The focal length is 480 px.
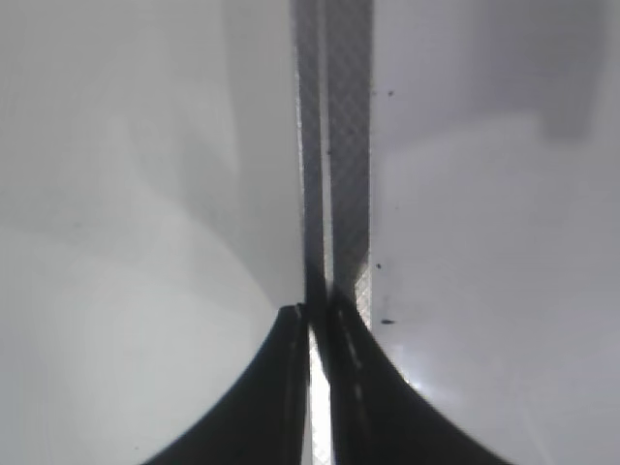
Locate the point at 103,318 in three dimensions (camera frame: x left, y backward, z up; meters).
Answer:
(0.056, -0.129, -0.027)

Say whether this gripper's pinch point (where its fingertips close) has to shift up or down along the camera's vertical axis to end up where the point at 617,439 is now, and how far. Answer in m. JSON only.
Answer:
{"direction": "down", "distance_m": 0.031}

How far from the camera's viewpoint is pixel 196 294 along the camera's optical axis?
0.415 feet

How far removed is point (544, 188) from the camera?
0.376 feet

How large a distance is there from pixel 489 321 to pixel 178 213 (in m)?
0.086

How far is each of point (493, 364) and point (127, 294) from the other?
101 mm

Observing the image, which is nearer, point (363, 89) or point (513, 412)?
point (363, 89)

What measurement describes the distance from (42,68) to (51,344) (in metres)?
0.073

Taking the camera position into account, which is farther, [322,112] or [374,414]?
[322,112]

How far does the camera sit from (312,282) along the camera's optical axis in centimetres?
12.4

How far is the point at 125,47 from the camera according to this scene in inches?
4.13

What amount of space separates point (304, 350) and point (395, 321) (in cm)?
3.9

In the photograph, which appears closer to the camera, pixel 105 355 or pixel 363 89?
pixel 363 89

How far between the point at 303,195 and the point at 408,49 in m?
0.040

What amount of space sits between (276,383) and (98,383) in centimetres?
7.9

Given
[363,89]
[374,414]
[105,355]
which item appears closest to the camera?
[374,414]

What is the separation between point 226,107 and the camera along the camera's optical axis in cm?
10.6

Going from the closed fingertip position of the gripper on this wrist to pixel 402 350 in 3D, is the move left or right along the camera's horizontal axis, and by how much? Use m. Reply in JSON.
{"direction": "right", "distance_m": 0.022}

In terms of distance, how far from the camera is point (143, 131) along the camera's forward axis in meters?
0.111

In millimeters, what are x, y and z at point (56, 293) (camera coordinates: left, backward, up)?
(67, -127, -20)

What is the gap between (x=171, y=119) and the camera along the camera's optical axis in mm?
110

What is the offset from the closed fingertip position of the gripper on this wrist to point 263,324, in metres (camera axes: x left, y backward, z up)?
(0.015, -0.010, 0.006)

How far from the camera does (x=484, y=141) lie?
10.4cm

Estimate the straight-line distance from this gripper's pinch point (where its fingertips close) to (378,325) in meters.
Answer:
0.018

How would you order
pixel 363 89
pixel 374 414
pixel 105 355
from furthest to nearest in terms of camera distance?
pixel 105 355 → pixel 363 89 → pixel 374 414

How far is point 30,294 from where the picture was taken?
0.127m

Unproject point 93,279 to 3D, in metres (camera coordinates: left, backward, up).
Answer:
(0.056, -0.125, -0.016)
